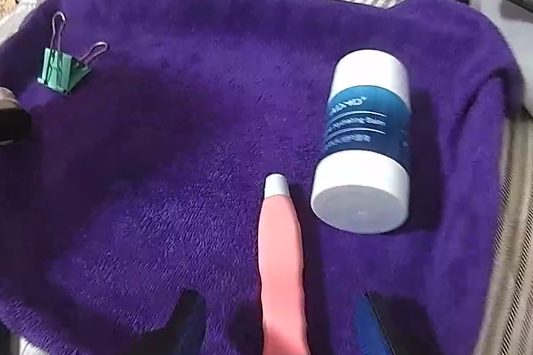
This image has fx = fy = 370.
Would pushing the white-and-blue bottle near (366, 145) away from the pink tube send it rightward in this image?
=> yes
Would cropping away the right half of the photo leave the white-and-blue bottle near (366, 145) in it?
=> no
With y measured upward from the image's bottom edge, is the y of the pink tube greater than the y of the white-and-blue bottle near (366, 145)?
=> no
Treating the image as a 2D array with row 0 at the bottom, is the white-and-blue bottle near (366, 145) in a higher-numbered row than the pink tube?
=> yes
